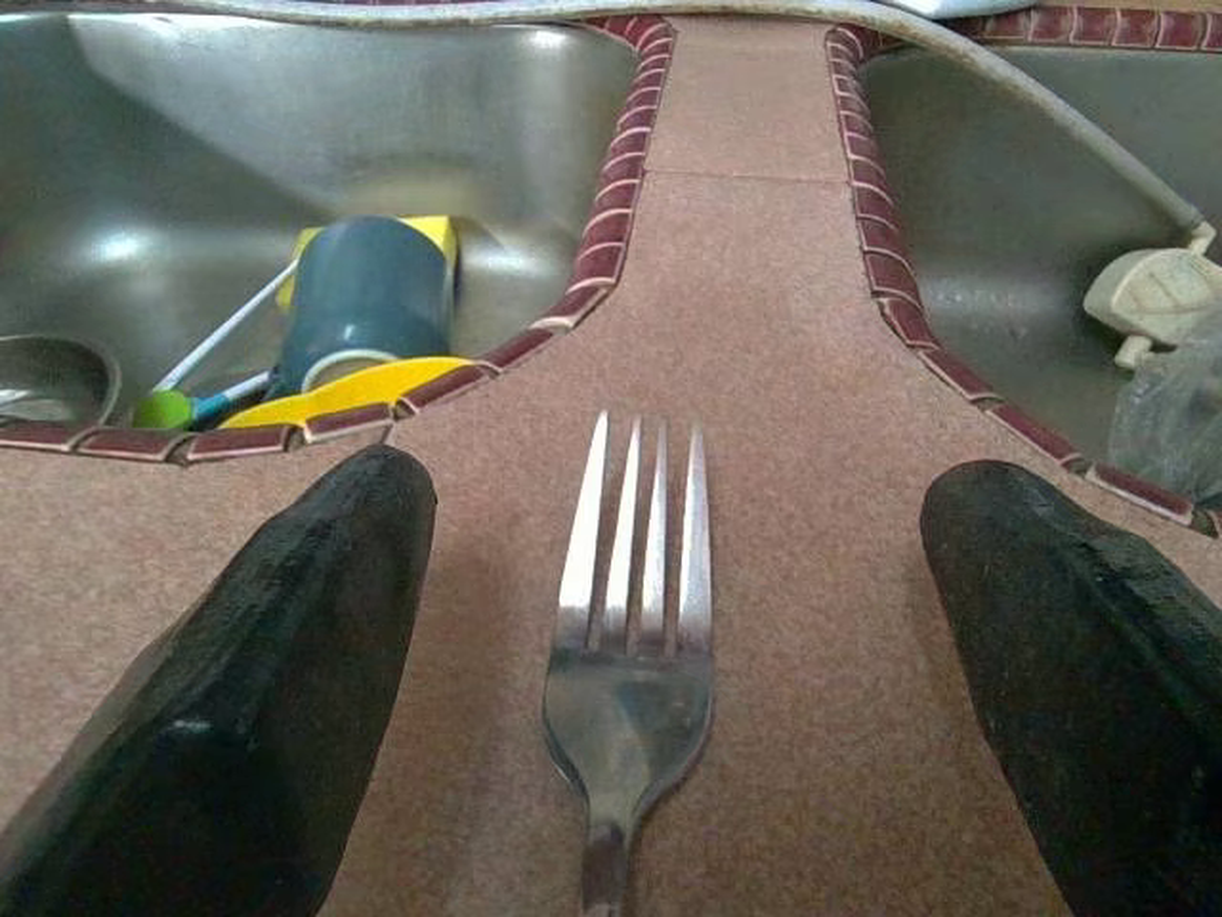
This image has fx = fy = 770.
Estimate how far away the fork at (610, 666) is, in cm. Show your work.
Real size ≈ 2.3 cm
Endpoints: (551, 657), (712, 682)
Apparent size = √((712 − 551)² + (682 − 657)²) = 163 px
Distance from the camera = focal length × real size ÷ apparent size = 770 × 2.3 ÷ 163 = 10.9 cm
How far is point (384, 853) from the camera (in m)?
0.094
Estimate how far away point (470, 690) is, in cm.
11.0
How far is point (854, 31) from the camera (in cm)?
33.7
